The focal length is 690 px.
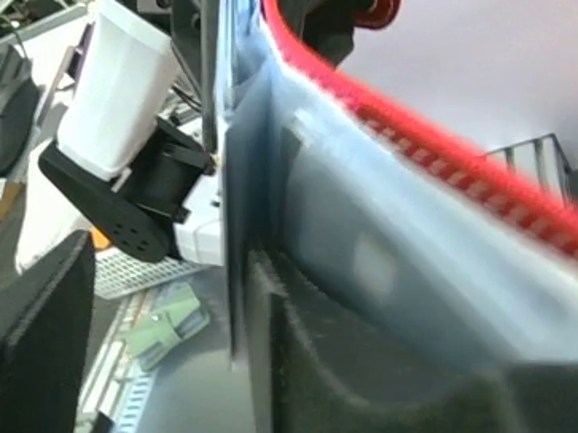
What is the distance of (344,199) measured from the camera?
0.10 metres

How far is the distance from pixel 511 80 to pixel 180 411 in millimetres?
487

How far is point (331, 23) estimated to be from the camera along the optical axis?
0.21 metres

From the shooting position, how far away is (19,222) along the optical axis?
12.521 feet

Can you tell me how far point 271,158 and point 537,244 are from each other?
47mm

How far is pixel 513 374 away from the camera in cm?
3.6

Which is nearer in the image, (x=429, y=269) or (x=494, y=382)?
(x=494, y=382)

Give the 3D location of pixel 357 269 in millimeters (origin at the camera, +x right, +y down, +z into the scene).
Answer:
(10, 8, 106)

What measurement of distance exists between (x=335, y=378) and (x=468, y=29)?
0.66 metres

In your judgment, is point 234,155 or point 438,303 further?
point 234,155

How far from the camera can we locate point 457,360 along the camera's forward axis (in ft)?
0.31

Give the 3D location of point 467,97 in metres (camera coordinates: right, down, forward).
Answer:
(0.183, -0.125, 0.735)

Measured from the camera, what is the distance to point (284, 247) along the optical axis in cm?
12.5

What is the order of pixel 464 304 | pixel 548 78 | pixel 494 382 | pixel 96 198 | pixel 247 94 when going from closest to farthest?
pixel 494 382 < pixel 464 304 < pixel 247 94 < pixel 96 198 < pixel 548 78

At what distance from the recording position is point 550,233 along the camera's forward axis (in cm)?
8.6

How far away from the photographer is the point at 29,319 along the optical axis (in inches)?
3.62

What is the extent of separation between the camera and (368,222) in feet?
0.33

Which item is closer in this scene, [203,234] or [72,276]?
[72,276]

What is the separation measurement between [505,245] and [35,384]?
0.208ft

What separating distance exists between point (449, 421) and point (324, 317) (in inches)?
2.26

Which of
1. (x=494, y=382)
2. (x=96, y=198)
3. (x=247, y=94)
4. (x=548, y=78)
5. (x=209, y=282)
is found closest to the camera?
(x=494, y=382)

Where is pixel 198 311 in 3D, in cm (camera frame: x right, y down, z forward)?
(-11.1, 11.2, 82.3)

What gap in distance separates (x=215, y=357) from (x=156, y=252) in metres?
0.29
